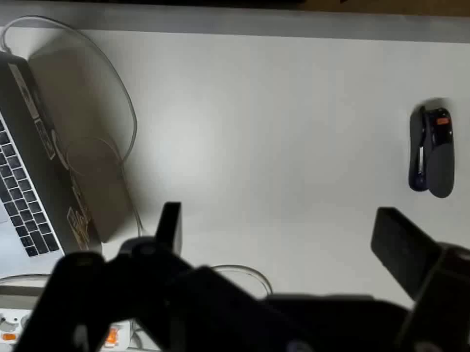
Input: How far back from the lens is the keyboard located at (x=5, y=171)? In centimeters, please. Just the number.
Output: 54.4
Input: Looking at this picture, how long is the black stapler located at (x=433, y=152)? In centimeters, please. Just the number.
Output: 12.1
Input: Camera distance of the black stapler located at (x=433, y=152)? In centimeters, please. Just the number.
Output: 49.9
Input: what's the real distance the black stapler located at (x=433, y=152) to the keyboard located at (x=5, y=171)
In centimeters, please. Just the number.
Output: 62.3
